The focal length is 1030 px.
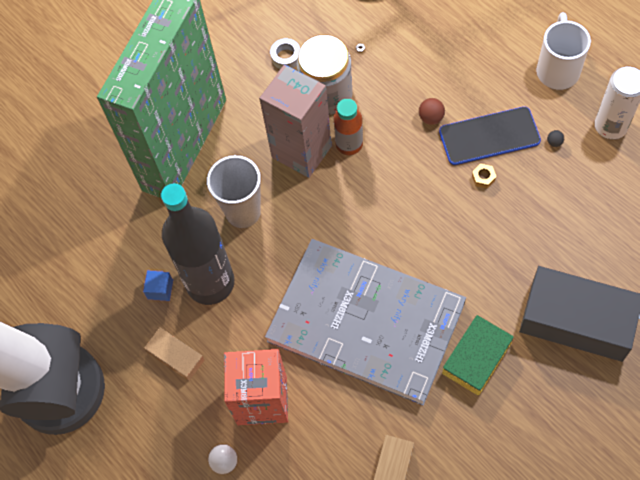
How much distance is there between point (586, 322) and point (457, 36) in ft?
1.821

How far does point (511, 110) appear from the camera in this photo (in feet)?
5.419

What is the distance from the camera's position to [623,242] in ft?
5.110

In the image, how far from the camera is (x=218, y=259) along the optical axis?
1.441 meters

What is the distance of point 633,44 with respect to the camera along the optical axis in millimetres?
1699

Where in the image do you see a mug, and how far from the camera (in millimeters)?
(564, 45), 1674 millimeters

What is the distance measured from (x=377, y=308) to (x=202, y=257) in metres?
0.281

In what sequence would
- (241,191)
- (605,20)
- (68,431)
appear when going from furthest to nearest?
(605,20)
(241,191)
(68,431)

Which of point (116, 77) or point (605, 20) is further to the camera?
point (605, 20)

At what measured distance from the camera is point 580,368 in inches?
58.36

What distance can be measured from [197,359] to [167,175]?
287mm

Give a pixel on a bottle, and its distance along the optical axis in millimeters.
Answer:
[348,127], 1569 millimeters

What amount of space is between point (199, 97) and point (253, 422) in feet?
1.645

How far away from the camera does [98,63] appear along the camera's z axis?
174.4 centimetres

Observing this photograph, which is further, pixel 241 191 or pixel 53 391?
pixel 241 191

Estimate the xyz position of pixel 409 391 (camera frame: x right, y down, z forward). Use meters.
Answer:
(0.127, 0.215, 1.458)

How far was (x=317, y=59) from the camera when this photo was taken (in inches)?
62.53

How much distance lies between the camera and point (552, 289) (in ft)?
4.819

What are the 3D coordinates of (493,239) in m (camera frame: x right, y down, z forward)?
(0.266, -0.001, 1.572)
